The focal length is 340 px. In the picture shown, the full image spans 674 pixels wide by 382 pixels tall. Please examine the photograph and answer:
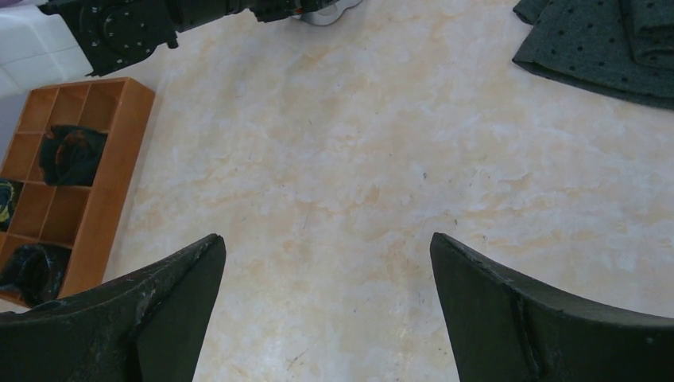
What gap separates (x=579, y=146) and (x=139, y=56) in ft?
1.307

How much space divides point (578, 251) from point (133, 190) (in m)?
0.561

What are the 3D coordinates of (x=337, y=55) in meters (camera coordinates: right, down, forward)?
(0.000, -0.174, 0.434)

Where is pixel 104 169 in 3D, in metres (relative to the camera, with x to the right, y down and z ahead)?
(-0.329, -0.034, 0.481)

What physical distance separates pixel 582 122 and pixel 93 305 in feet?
1.230

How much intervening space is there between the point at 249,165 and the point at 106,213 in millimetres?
231

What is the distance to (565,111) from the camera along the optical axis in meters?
0.318

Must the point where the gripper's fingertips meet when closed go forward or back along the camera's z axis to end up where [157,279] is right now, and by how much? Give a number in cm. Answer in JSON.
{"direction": "back", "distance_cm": 5.6}

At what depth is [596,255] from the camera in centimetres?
28.1

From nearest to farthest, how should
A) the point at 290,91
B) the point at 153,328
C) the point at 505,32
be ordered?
the point at 153,328, the point at 505,32, the point at 290,91

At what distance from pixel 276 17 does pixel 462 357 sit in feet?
1.314

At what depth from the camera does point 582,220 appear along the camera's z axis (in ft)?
0.956

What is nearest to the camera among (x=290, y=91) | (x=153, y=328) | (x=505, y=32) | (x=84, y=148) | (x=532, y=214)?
(x=153, y=328)

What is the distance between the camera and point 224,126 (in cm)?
47.5

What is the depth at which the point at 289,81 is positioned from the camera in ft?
1.484

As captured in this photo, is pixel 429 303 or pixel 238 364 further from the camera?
pixel 238 364

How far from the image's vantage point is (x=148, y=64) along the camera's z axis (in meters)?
0.579

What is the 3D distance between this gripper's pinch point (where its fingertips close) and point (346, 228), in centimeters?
22.2

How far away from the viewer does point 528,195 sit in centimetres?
31.2

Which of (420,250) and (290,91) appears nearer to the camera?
(420,250)

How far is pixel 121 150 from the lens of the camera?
502 mm

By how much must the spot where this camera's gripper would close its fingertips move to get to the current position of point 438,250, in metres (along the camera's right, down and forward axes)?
(0.045, 0.003, -0.009)

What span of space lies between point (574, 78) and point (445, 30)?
14.3 centimetres

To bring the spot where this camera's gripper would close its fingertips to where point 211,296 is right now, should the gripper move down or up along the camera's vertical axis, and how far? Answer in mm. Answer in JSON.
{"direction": "down", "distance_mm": 19}

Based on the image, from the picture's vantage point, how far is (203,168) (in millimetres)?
470

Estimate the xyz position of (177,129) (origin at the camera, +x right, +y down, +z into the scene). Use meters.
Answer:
(-0.238, -0.095, 0.509)

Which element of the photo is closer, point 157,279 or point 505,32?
point 157,279
